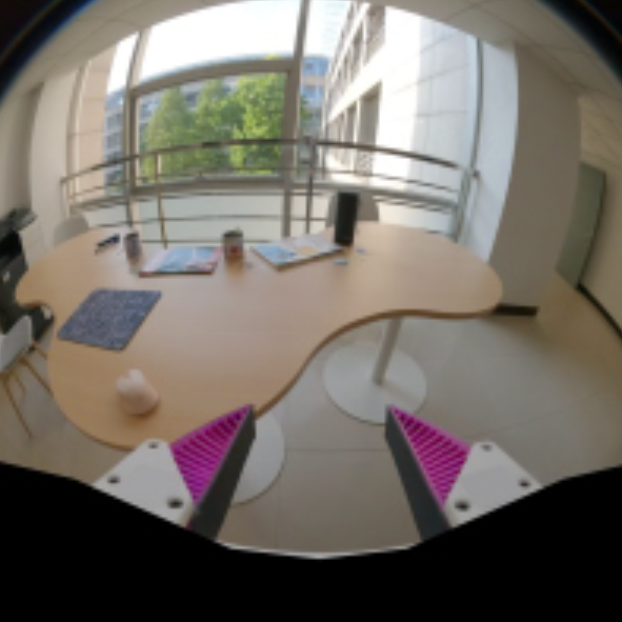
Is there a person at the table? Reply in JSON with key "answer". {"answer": "no"}
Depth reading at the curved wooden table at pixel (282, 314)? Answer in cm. 67.7 cm
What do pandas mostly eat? Pandas mostly eat bamboo.
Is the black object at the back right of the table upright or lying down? It is standing upright.
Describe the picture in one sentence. A gripper with two pink-ribbed fingers faces a curved wooden table holding a few small items, in a room with large windows looking out on trees and buildings.
